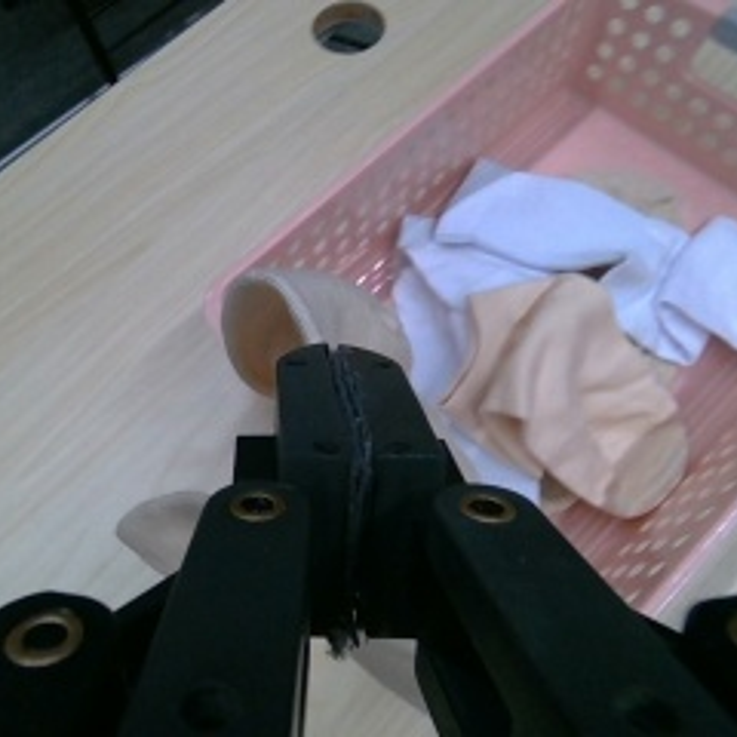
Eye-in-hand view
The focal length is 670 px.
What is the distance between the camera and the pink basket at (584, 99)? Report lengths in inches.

16.1

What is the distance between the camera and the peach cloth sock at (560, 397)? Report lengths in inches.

11.7

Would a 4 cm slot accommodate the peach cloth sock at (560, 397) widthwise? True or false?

False

